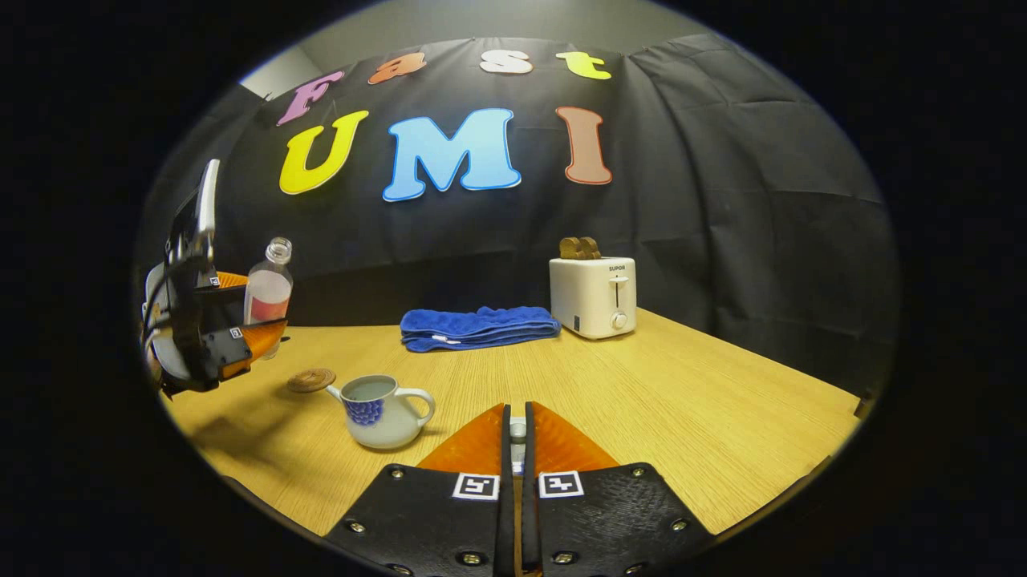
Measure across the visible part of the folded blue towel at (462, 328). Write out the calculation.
Real span: about 33.8 cm
Opposite edges: (400, 331), (561, 325)
Span in pixels = sqrt((561 - 400)^2 + (331 - 325)^2) = 161 px
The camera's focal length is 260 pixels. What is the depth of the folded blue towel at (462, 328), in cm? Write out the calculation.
Distance from the camera = focal length * real span / span in pixels = 260 * 33.8 / 161 = 54.6 cm
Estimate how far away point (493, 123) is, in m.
0.591
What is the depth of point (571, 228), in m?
0.678
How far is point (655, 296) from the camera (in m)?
0.695
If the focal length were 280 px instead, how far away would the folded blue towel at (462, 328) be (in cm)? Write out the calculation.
Distance from the camera = focal length * real span / span in pixels = 280 * 33.8 / 161 = 58.8 cm
